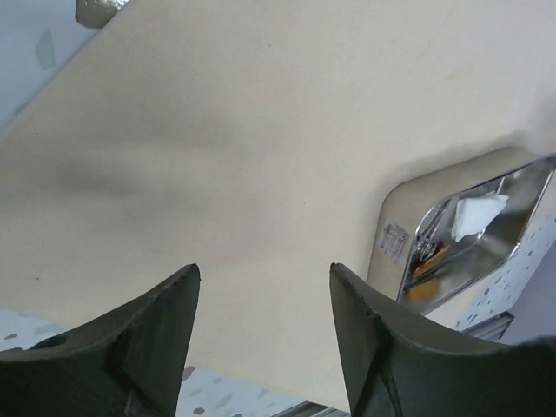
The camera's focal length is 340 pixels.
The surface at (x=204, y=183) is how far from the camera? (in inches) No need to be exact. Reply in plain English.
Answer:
From the viewpoint of this photo, the surface at (x=204, y=183) is 8 inches away.
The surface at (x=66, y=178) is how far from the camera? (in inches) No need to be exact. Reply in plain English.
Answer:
From the viewpoint of this photo, the surface at (x=66, y=178) is 6 inches away.
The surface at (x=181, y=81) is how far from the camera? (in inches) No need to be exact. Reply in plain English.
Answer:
From the viewpoint of this photo, the surface at (x=181, y=81) is 7 inches away.
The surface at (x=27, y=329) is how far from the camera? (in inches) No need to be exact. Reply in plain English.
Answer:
From the viewpoint of this photo, the surface at (x=27, y=329) is 7 inches away.
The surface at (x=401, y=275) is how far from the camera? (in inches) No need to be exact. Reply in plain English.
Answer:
From the viewpoint of this photo, the surface at (x=401, y=275) is 11 inches away.
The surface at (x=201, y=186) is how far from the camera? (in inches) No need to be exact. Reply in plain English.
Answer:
From the viewpoint of this photo, the surface at (x=201, y=186) is 8 inches away.
